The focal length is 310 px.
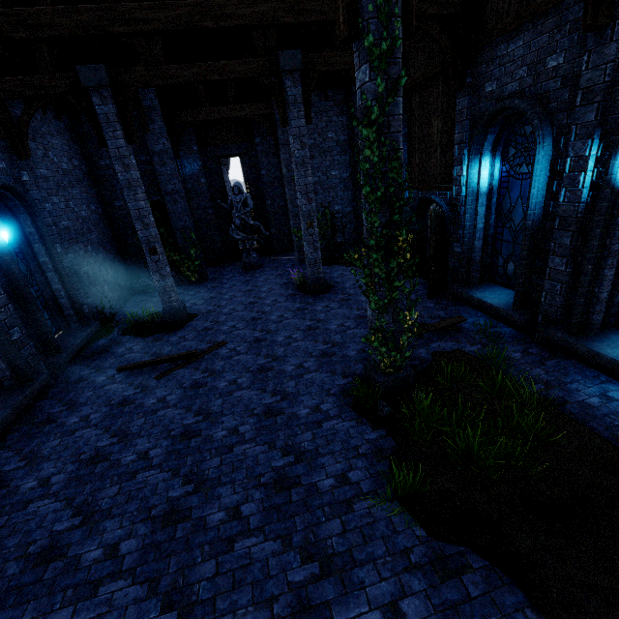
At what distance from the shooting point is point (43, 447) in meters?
5.67

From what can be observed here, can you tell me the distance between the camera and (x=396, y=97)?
387 cm

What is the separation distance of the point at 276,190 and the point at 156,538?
15.8 meters

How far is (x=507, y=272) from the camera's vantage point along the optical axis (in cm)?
761

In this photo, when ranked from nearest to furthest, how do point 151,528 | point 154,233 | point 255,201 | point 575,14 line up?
point 151,528 < point 575,14 < point 154,233 < point 255,201

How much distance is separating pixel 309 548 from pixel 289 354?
4.35m

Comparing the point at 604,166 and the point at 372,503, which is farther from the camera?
the point at 604,166

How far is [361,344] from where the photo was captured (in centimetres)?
753

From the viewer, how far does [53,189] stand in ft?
31.2

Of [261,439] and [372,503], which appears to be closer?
[372,503]

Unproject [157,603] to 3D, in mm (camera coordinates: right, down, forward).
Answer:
(-1605, 3094, 3262)

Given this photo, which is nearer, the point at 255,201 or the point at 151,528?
the point at 151,528

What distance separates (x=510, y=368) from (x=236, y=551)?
5389 mm

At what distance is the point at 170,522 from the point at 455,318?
6939 mm

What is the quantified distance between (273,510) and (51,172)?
1162 centimetres

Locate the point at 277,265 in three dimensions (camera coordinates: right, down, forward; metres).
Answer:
(-1.64, -2.23, 15.70)

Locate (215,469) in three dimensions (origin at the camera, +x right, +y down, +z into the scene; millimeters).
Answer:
(-1439, 2442, 4723)

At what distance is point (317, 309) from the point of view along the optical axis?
989 centimetres

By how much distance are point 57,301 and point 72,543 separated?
287 inches

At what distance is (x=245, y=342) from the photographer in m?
8.41

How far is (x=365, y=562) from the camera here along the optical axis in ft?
11.0

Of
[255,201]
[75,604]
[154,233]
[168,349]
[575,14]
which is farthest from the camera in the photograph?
[255,201]

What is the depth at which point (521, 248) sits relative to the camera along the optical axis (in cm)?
629
